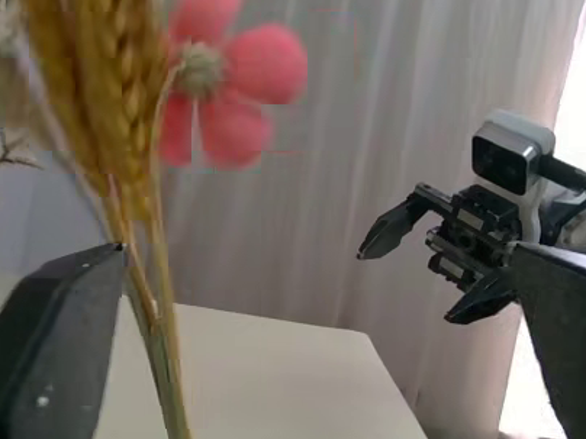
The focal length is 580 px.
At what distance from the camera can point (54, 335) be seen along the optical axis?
0.228 feet

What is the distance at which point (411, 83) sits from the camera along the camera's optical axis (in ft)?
4.513

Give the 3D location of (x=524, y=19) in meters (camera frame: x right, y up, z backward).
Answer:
(0.554, 0.481, -1.394)

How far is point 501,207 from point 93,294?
0.344 m

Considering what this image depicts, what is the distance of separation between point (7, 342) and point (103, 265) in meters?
0.025

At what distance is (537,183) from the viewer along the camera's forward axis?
0.373 m

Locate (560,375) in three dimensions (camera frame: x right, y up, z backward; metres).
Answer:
(0.042, -0.024, -0.090)

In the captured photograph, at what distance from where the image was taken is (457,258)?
0.397 m

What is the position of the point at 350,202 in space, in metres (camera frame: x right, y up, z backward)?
(0.137, 0.042, -1.400)

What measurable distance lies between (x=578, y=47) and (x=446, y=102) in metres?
0.379

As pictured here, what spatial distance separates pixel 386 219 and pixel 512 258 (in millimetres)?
371

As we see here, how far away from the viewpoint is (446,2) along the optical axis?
4.469 feet

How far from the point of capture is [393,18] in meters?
1.347

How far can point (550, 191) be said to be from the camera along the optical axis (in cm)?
39.4

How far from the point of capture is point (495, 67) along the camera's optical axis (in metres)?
1.400

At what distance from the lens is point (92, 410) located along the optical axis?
8.3 centimetres
